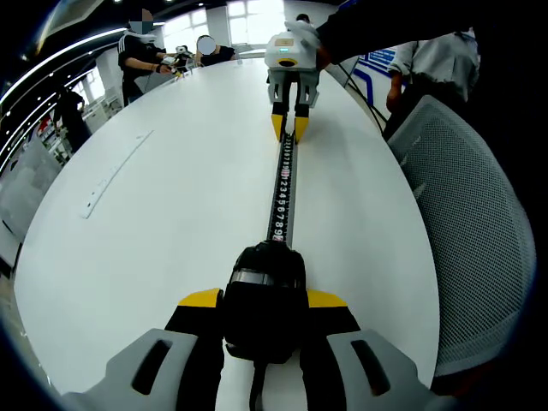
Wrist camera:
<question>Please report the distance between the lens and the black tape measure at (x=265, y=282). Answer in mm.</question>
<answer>Around 86 millimetres.</answer>
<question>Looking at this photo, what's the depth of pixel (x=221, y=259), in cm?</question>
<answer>Close to 17.9 centimetres.</answer>
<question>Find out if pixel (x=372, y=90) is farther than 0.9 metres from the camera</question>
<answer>Yes.</answer>
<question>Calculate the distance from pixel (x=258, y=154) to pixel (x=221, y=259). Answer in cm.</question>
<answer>Around 17.7 centimetres, point to point.</answer>
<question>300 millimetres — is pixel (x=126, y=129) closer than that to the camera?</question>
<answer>No.</answer>
